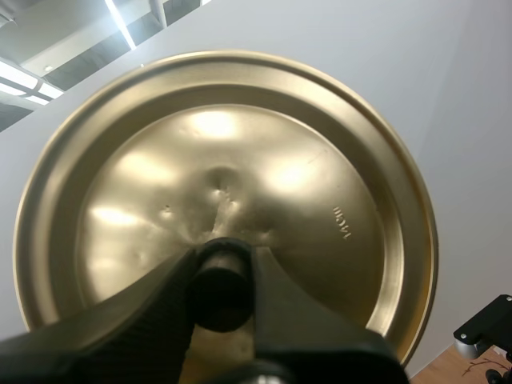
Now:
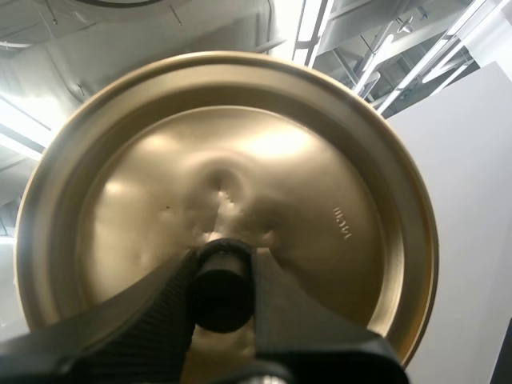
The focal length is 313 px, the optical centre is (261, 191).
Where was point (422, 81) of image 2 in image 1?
out of view
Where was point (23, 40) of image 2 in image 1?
out of view
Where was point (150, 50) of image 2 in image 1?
out of view
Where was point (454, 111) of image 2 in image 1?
out of view
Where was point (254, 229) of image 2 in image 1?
moved
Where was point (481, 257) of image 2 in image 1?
[416, 109]
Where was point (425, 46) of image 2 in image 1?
out of view
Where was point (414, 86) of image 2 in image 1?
out of view
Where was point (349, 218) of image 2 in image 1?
moved
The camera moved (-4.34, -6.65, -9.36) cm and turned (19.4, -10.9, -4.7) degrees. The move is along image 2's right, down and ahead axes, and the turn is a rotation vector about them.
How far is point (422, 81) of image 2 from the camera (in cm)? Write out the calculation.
In image 1: out of view, so can't triangulate
Estimated depth ~ 490.2 cm
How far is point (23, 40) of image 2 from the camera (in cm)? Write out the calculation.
In image 1: out of view, so can't triangulate
Estimated depth ~ 168.9 cm
